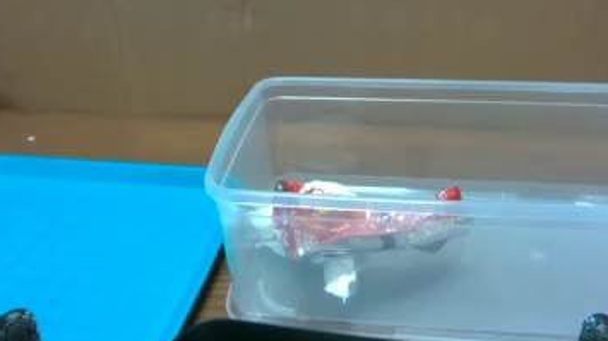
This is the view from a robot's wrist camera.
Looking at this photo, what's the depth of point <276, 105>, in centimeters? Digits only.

45.3

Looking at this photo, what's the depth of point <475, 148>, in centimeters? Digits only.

46.6

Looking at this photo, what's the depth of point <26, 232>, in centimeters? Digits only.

45.0

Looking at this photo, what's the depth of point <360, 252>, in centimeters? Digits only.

30.8

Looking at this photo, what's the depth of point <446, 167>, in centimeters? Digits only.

47.8

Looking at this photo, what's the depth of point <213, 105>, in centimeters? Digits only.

65.2

